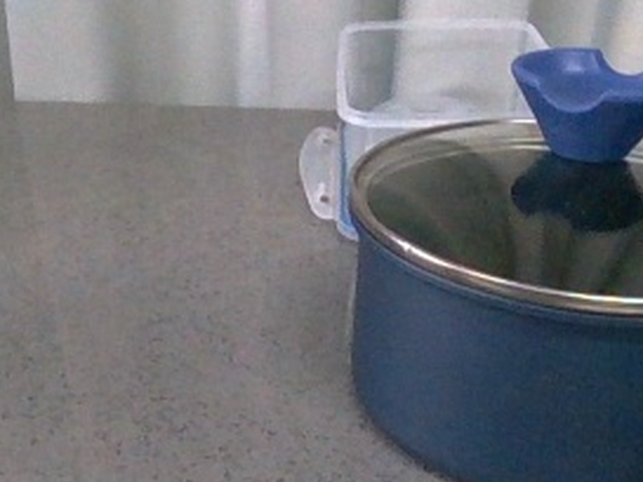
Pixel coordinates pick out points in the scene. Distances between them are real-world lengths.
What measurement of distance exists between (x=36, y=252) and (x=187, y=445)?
19.9 centimetres

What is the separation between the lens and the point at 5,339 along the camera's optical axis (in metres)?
0.42

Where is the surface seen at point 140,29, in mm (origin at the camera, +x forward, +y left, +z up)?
(741, 141, 161)

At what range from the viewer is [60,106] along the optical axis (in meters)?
0.74

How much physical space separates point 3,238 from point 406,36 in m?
0.33

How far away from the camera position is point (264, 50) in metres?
0.73

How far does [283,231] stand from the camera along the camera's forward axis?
0.54m

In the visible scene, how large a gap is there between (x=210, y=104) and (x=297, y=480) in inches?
18.41

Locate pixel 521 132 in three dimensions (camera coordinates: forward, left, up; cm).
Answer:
(40.3, -8.2, 4.3)

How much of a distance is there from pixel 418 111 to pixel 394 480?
42.7cm

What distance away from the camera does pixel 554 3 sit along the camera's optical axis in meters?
0.73

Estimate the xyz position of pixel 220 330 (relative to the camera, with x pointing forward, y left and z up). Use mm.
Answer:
(436, 48, -42)

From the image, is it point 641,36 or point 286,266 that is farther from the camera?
point 641,36

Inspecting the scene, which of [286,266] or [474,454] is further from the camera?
[286,266]

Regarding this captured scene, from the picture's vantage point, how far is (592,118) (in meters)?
0.33

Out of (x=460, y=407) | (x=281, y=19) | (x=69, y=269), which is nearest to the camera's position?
(x=460, y=407)

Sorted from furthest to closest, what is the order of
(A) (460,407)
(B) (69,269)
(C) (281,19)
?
1. (C) (281,19)
2. (B) (69,269)
3. (A) (460,407)

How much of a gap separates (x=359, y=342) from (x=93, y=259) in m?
0.19

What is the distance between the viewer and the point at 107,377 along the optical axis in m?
0.40

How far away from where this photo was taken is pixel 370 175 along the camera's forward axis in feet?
1.23

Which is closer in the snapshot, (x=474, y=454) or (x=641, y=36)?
(x=474, y=454)

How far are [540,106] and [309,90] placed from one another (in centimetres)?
41.6

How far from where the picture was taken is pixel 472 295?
0.30 m
